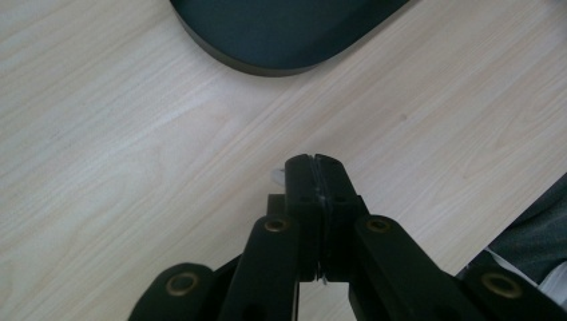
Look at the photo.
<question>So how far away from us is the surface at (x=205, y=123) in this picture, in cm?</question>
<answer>21.2 cm</answer>
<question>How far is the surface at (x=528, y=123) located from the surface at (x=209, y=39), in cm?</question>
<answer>29.7 cm</answer>
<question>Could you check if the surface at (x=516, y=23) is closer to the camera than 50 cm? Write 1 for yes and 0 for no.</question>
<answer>1</answer>
